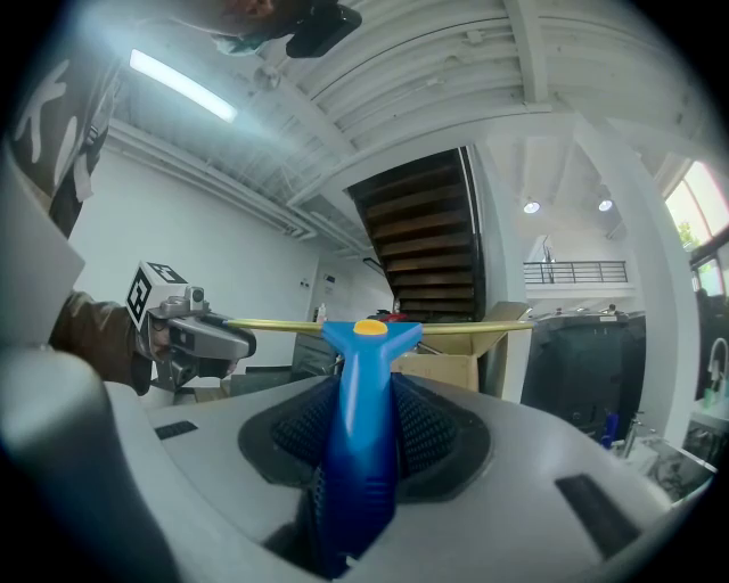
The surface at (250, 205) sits 209 cm from the camera.
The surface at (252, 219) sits 227 cm from the camera.
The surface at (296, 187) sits 214 cm from the camera.
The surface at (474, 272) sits 198 cm from the camera.
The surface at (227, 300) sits 203 cm from the camera.
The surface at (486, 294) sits 204 cm from the camera.
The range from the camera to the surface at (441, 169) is 138 cm.
